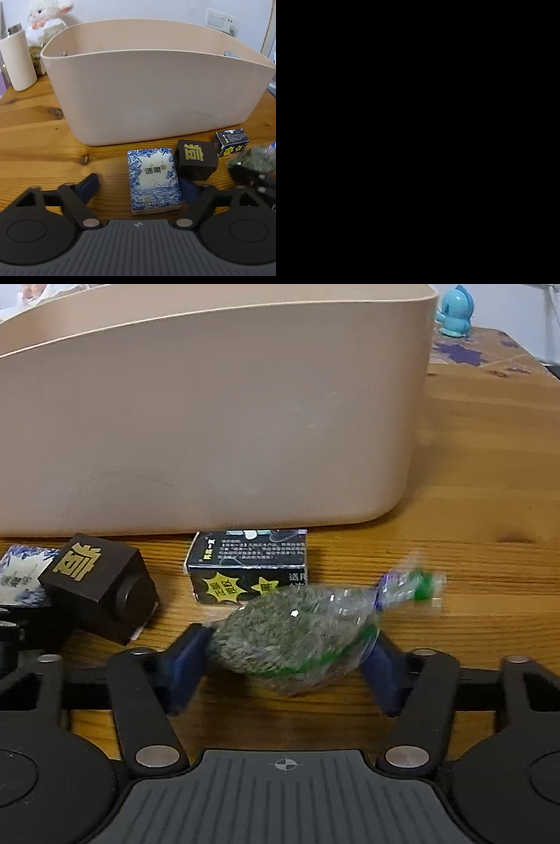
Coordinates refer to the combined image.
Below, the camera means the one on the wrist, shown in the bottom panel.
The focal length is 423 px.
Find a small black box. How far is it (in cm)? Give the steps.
Position in the image: (251, 569)
Edge pixels: (185, 569), (307, 565)
Apparent size = sqrt((307 - 185)^2 + (569 - 565)^2) = 122 px
True size ≈ 5.1 cm
Distance from the camera = focal length * true size / apparent size = 423 * 5.1 / 122 = 17.7 cm
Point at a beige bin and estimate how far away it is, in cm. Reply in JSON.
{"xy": [175, 410], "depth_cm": 15.7}
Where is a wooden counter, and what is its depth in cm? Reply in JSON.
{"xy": [543, 569], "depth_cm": 18.8}
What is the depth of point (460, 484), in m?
0.24
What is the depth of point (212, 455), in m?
0.17
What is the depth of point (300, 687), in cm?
11.6
